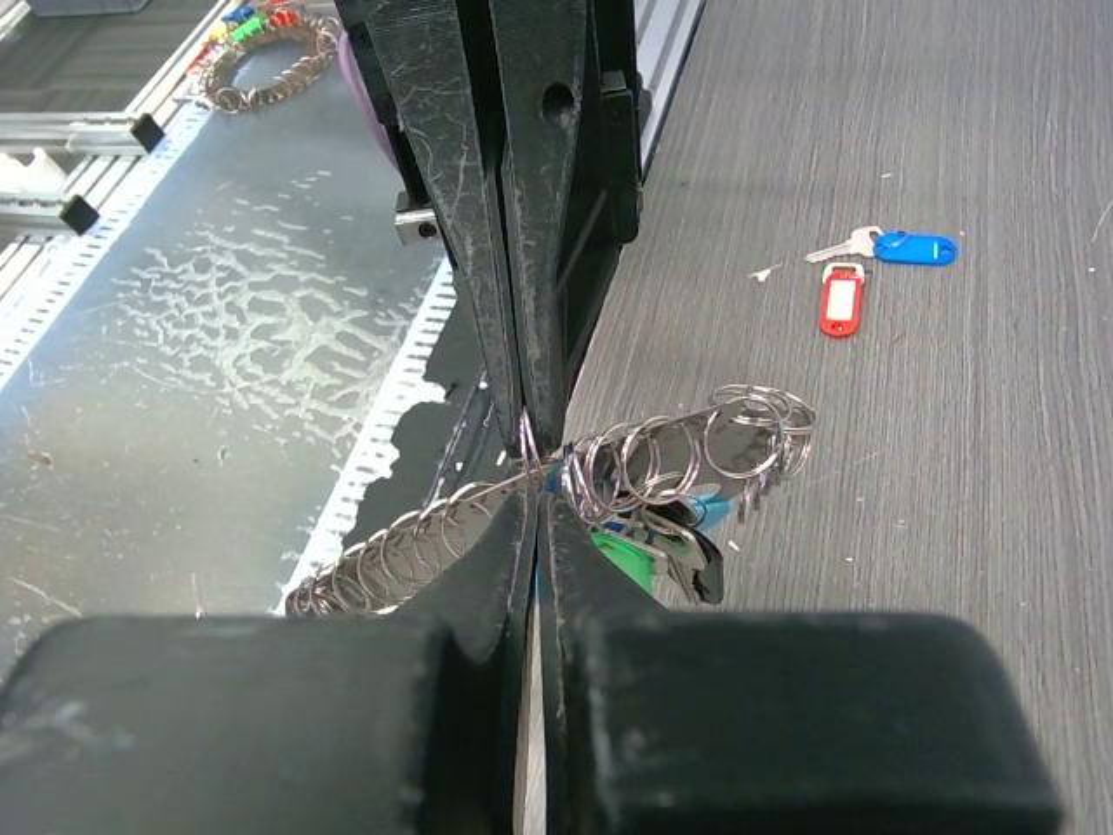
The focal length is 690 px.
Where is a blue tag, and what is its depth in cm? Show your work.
Pixel: (894, 247)
Edge pixels: (875, 245), (958, 252)
Span in pixels = √((958 − 875)² + (252 − 245)²) = 83 px
Physical span ≈ 5.0 cm
Distance = focal length × physical span ÷ span in pixels = 690 × 5.0 ÷ 83 = 41.6 cm
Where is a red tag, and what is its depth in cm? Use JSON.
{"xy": [844, 279], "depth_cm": 43.0}
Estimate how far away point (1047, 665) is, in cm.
30.9
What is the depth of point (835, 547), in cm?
35.5
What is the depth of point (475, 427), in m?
0.437
